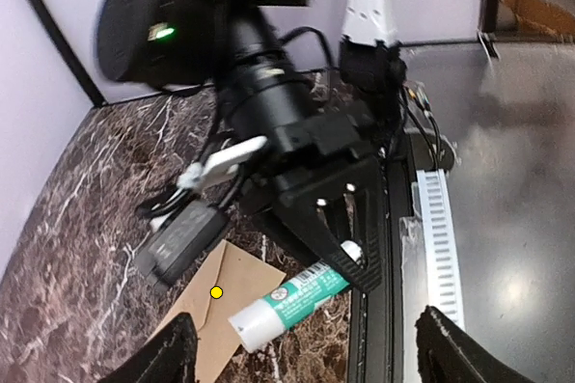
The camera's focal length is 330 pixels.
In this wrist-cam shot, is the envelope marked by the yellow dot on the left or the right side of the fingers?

left

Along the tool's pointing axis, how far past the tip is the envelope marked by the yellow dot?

about 215 mm

